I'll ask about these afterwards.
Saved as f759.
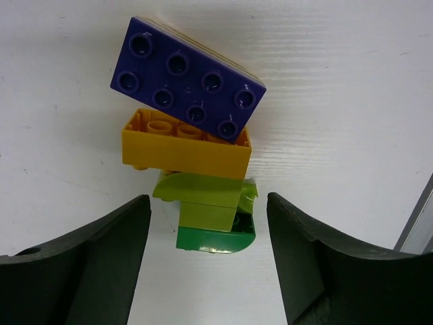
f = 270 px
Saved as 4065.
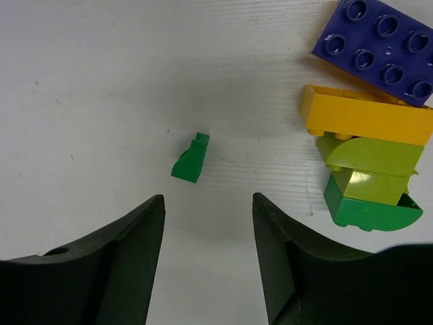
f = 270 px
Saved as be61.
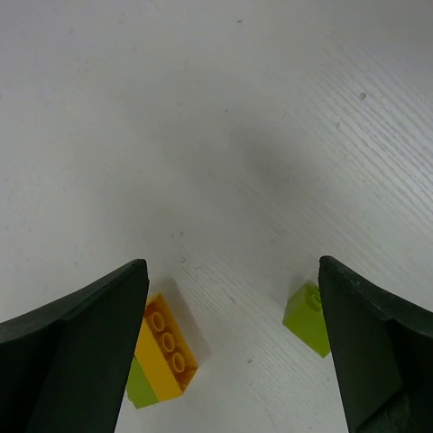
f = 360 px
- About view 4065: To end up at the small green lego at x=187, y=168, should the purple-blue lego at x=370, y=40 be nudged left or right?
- Left
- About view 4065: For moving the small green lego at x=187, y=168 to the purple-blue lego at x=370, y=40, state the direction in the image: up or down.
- Up
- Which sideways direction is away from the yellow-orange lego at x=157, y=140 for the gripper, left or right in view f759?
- Right
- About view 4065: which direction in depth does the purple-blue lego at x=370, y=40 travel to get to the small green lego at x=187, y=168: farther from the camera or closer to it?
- Farther
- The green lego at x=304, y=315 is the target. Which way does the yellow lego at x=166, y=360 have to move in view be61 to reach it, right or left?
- Right
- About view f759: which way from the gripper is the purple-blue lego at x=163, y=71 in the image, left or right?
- Left
